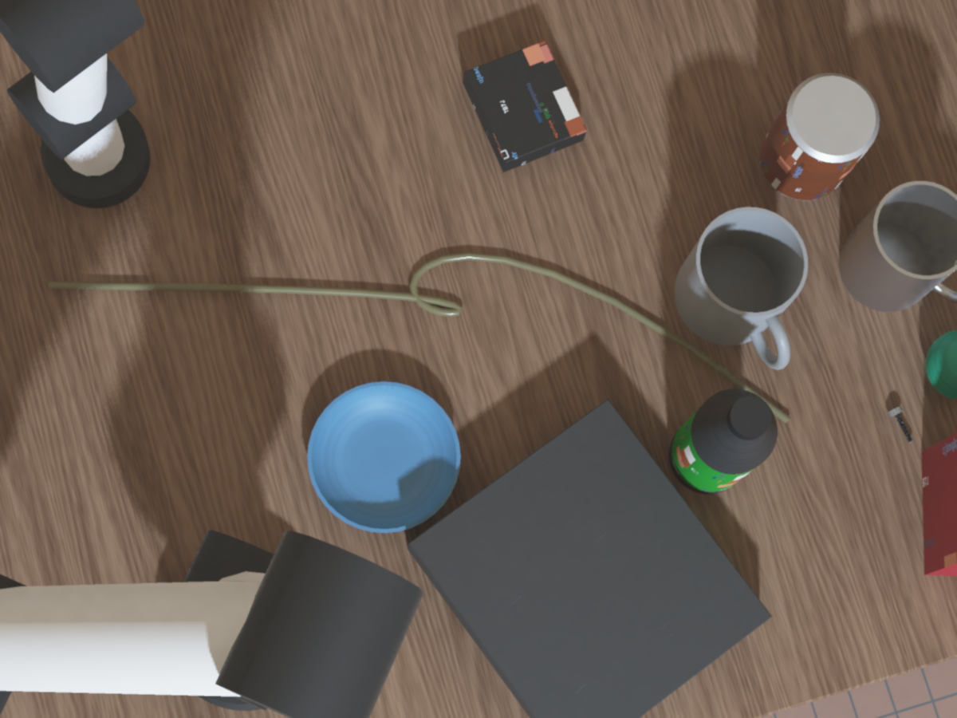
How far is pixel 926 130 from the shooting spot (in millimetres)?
1613

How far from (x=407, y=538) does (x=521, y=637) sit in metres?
0.126

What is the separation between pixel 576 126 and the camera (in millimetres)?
1565

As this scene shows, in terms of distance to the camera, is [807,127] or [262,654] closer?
[262,654]

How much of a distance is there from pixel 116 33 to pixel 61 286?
16.55 inches

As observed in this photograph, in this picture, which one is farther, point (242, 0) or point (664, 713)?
point (242, 0)

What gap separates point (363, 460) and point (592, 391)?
0.194 meters

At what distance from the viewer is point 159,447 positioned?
59.65 inches

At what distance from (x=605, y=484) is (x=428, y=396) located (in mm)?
163

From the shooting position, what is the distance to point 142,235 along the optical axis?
1.551 m

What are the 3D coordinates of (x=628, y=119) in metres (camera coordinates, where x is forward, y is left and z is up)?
(1.598, -0.126, 0.201)

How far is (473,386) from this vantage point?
60.69 inches

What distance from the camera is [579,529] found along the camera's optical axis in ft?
4.845

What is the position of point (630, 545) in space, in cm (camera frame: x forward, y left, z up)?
(147.6, -11.8, -14.4)

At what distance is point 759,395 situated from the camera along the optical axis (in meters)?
1.549

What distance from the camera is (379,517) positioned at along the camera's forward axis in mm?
1504
